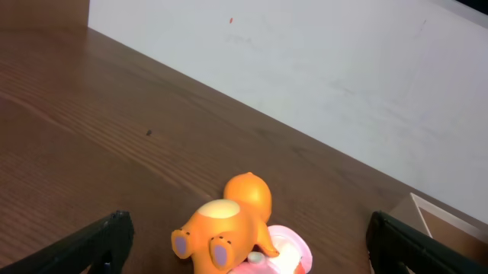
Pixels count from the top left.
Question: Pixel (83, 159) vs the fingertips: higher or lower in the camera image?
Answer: higher

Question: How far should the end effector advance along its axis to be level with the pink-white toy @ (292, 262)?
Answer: ~89 millimeters

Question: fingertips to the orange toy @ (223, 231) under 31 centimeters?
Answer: yes

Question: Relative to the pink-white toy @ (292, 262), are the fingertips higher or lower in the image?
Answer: higher

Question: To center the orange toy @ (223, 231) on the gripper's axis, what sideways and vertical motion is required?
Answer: left: 19 millimeters / down: 94 millimeters

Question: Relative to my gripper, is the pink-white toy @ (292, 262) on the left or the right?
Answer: right

